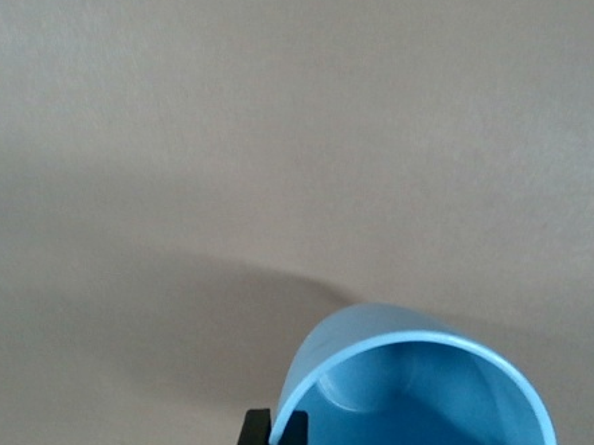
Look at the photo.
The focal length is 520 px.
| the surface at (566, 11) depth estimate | 0.238 m |
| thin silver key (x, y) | Not in frame |
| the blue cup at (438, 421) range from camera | 0.203 m |
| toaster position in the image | Toaster not found |
